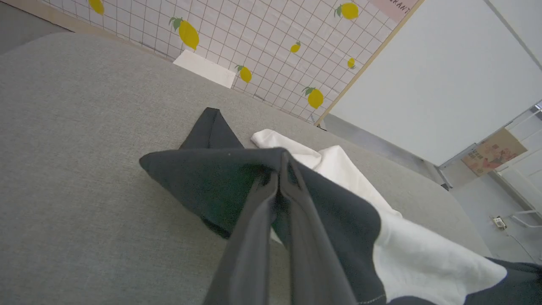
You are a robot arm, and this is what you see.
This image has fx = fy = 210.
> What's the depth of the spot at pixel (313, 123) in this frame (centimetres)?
107.2 cm
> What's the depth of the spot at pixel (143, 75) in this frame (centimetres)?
34.0 cm
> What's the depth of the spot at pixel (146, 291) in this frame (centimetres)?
17.1 cm
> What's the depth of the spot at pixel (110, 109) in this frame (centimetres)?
26.7 cm
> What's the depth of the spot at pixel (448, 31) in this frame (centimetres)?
91.2 cm
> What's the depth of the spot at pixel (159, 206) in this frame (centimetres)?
21.8 cm
